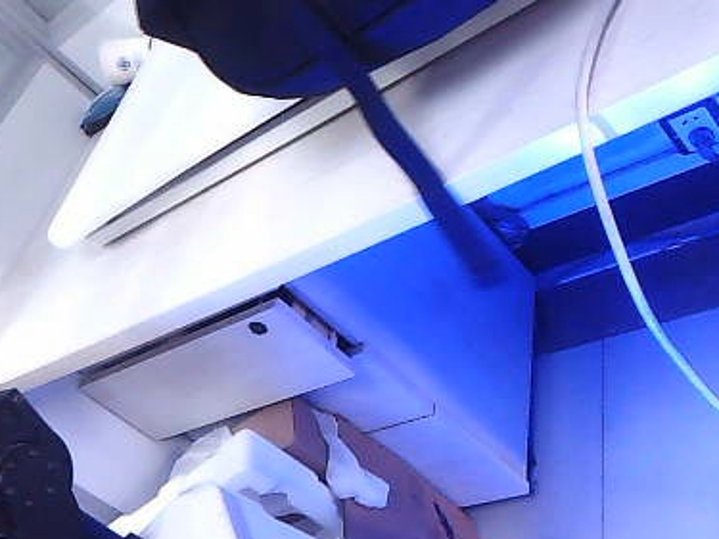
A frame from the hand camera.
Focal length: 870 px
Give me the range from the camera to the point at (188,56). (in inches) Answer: 42.8 inches
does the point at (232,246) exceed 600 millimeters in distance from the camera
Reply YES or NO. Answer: YES
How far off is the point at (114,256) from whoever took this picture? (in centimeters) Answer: 99.7 centimeters
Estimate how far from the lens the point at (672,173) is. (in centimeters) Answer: 142.5 centimeters
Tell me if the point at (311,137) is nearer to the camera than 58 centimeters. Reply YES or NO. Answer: NO
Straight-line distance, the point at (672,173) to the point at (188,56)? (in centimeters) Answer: 80.5 centimeters
